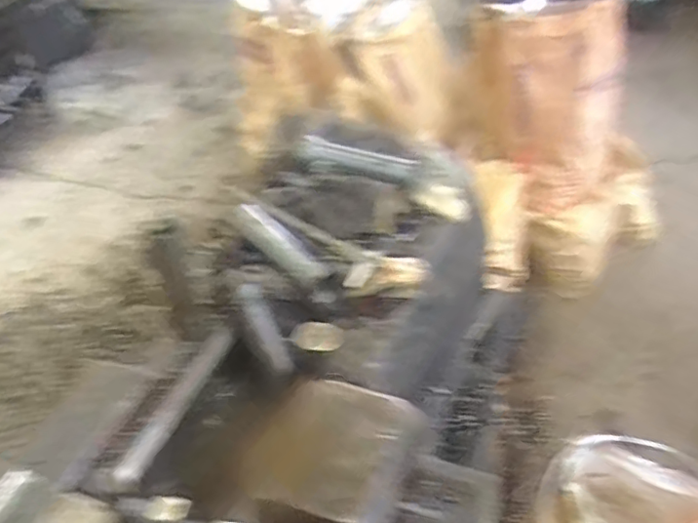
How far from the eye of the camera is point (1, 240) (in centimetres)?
230.7

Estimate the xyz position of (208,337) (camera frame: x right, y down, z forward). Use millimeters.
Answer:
(-190, 102, 785)

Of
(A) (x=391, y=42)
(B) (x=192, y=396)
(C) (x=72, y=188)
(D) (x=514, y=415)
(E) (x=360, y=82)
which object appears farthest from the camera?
(C) (x=72, y=188)

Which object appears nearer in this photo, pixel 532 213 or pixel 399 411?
pixel 399 411

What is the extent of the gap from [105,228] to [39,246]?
10.06 inches

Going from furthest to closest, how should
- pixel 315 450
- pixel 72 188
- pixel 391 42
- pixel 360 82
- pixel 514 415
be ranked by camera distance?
pixel 72 188, pixel 360 82, pixel 391 42, pixel 514 415, pixel 315 450

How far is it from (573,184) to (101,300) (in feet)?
5.301

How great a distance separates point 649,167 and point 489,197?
0.673 meters

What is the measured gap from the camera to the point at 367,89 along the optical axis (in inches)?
80.85

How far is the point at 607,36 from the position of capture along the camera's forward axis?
1.663 metres

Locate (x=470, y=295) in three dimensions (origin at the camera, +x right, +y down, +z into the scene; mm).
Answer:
(219, 61, 1051)

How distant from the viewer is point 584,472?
104.3 centimetres

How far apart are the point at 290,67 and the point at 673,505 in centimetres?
159.0

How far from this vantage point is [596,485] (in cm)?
104.7

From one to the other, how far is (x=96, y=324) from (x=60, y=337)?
100 millimetres

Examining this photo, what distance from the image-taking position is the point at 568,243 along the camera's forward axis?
2015mm

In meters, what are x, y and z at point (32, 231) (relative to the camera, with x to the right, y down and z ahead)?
(-1.288, -0.121, 2.374)

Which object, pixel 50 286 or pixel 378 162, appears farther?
pixel 50 286

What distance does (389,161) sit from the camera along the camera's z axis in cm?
92.0

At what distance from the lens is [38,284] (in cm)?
202.3

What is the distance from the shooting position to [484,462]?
1548 mm

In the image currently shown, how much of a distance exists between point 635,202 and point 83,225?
7.078 ft
